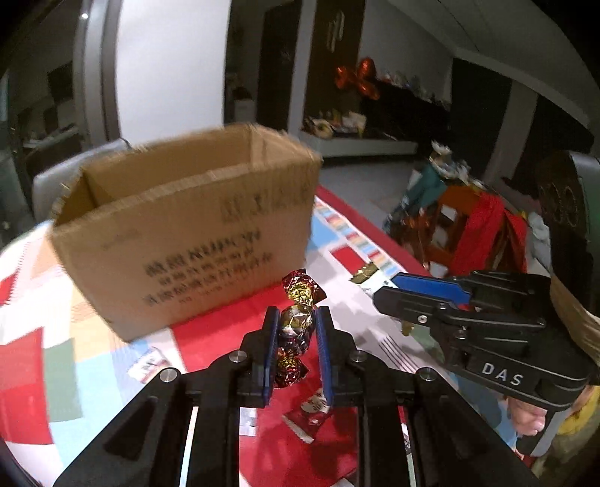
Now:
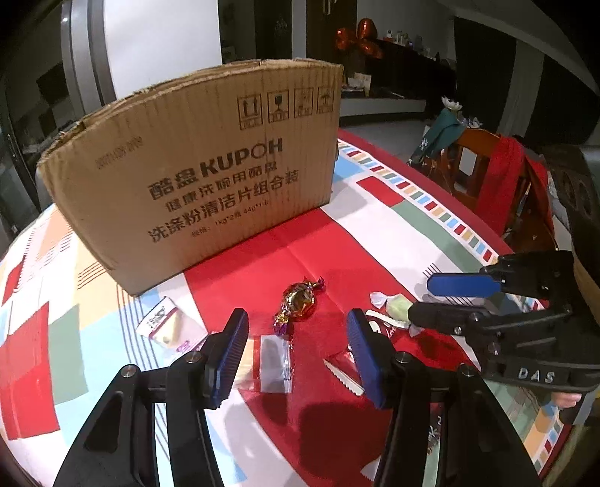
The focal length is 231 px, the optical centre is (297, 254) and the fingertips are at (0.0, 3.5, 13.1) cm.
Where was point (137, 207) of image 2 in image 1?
[133, 281]
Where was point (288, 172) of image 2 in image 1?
[264, 255]
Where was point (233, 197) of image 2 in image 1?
[215, 275]
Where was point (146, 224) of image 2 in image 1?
[141, 293]
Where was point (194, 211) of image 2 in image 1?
[182, 285]
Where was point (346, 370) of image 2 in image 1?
[300, 424]
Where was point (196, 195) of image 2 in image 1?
[183, 274]
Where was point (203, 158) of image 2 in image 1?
[190, 246]
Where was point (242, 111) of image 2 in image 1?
[226, 209]
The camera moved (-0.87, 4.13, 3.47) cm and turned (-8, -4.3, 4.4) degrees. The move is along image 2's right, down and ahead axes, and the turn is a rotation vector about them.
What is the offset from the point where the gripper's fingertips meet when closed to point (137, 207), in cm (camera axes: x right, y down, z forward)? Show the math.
Match in image 1: (133, 281)
Lens distortion: too large to triangulate
Depth by eye ≈ 12.7 cm
Right of the camera ≈ -10.9 cm
Down from the camera ≈ -3.2 cm
Offset = (right, down, depth) - fingertips = (-10.9, -3.2, 12.7) - (0.0, 3.5, 13.1) = (-10.9, -6.7, -0.4) cm
Between the fingers? no
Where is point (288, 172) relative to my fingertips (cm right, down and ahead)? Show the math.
Match in image 1: (264, 255)
Lens distortion: too large to triangulate
Depth by eye ≈ 18.7 cm
Right of the camera ≈ -0.7 cm
Down from the camera ≈ -7.0 cm
Offset = (right, down, depth) - fingertips = (-0.7, -7.0, 18.7) - (0.0, 3.5, 13.1) = (-0.7, -10.5, 5.6) cm
Between the fingers? no
